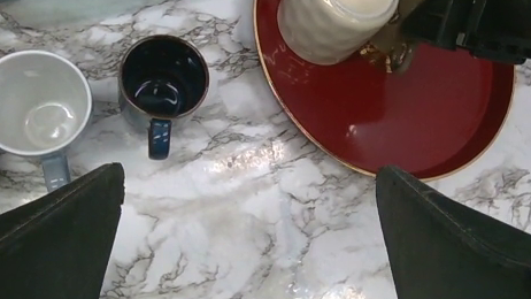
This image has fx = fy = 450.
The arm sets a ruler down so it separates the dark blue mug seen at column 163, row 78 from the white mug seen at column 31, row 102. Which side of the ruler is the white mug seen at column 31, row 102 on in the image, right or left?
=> left
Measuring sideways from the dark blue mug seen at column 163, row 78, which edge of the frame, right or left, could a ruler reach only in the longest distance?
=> right
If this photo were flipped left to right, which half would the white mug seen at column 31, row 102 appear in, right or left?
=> right
